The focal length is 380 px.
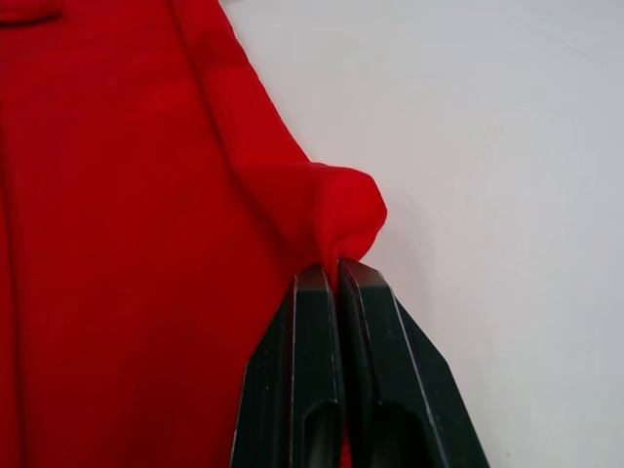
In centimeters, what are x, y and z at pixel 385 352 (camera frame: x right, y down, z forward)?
(1.2, 1.9, 6.1)

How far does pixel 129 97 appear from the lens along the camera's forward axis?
196 millimetres

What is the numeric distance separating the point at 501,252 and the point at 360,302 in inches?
3.61

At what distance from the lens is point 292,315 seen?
68 millimetres

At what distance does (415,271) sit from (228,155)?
91 millimetres

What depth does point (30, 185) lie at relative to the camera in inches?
6.46

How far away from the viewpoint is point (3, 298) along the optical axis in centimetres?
13.4

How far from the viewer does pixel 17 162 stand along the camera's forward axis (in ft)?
0.561

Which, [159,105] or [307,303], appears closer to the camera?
[307,303]

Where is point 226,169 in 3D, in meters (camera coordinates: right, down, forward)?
(-0.038, -0.028, 0.171)

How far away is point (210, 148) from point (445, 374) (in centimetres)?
15.0

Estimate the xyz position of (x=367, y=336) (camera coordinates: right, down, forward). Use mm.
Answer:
(9, 18, 63)

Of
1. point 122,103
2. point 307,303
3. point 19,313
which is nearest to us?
point 307,303

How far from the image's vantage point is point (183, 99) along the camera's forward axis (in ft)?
0.649

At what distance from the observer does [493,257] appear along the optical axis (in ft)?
0.448

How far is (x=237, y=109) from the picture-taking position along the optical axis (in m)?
0.177

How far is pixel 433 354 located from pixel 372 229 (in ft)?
0.169

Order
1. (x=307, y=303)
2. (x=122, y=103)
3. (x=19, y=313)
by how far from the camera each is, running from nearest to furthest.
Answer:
(x=307, y=303) < (x=19, y=313) < (x=122, y=103)

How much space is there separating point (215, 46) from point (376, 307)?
187mm

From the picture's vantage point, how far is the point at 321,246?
9.1 centimetres

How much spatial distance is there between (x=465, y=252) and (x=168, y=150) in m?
0.136
